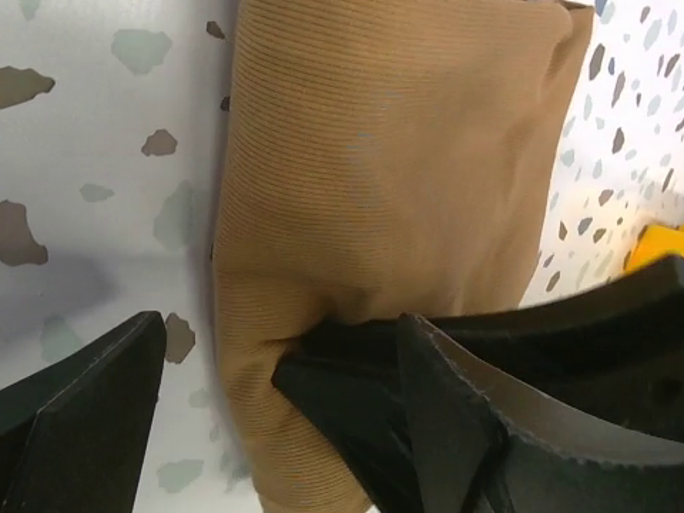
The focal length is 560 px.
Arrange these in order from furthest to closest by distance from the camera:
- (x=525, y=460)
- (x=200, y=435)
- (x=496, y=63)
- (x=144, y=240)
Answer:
(x=200, y=435), (x=496, y=63), (x=144, y=240), (x=525, y=460)

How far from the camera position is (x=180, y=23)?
0.137 meters

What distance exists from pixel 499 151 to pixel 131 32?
141 mm

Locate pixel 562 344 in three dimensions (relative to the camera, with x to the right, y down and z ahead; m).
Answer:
(0.064, 0.025, 0.167)

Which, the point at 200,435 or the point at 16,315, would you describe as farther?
the point at 200,435

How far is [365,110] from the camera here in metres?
0.144

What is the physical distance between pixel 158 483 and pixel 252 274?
0.091 m

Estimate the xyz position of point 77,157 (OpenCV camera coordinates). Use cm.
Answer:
(-6.6, -2.5, 13.3)

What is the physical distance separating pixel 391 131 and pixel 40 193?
9.2 centimetres

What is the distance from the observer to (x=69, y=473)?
8.6 cm

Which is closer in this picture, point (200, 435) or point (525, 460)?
point (525, 460)

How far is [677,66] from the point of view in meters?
0.378

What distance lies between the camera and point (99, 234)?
14.5 cm

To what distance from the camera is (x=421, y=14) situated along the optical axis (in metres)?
0.143

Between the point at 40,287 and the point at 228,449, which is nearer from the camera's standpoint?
the point at 40,287

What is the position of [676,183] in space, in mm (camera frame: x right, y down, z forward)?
(277, -61, 471)

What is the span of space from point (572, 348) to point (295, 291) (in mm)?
83

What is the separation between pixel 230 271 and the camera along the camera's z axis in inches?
6.37

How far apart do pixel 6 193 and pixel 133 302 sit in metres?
0.049

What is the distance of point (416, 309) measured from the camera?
20.0 centimetres

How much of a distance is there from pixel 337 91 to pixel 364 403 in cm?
9.1

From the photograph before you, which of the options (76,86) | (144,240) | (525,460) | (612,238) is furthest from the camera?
(612,238)

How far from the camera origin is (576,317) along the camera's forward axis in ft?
0.545
